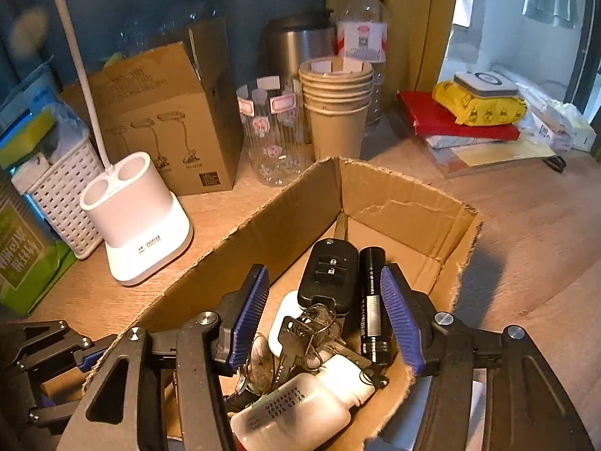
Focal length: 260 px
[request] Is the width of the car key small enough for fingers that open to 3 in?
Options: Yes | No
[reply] Yes
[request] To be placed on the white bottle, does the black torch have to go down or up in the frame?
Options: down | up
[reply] down
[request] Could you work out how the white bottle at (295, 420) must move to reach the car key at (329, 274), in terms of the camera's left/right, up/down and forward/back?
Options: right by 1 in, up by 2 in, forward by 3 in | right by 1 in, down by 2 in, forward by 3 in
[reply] right by 1 in, up by 2 in, forward by 3 in
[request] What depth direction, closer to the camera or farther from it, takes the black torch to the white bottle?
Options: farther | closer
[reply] closer
